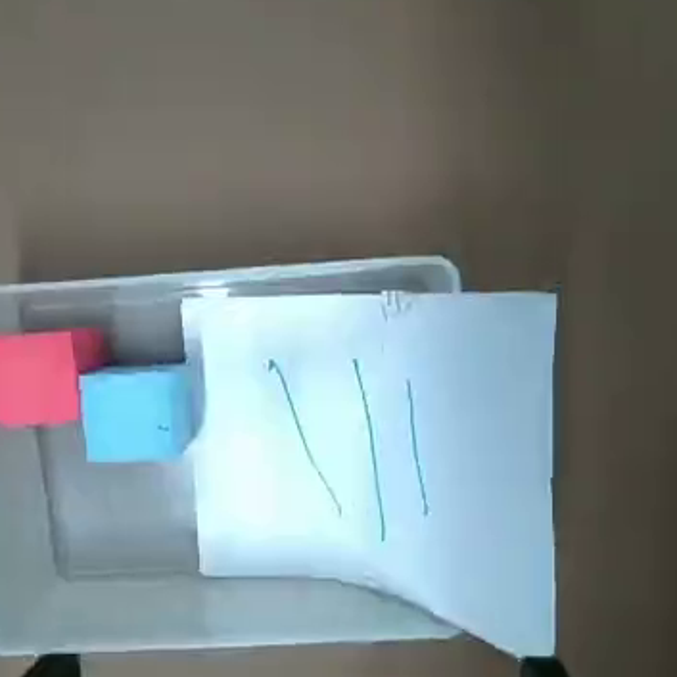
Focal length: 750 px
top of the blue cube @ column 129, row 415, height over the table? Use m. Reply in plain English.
It reaches 0.065 metres.
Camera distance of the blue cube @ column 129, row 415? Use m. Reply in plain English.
Estimated at 0.491 metres.
